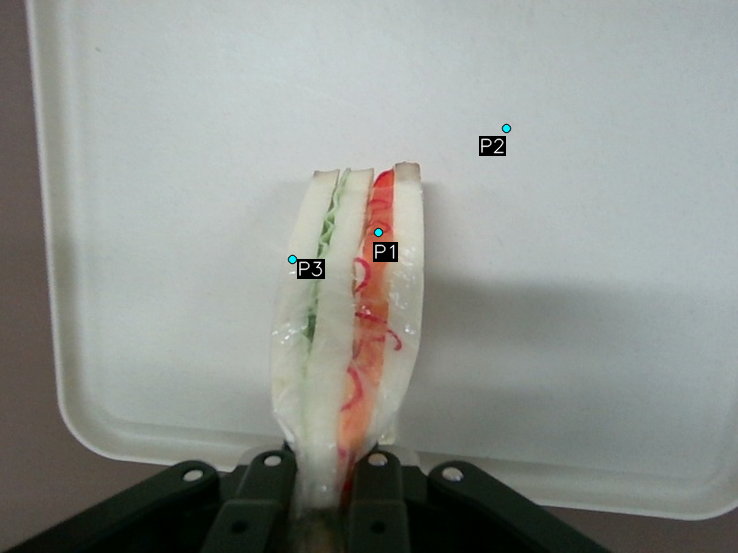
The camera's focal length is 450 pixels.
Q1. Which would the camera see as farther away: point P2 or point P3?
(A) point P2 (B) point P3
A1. A

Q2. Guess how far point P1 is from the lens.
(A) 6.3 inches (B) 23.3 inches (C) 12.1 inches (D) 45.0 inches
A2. A

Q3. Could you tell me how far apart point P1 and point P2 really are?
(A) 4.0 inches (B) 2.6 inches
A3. A

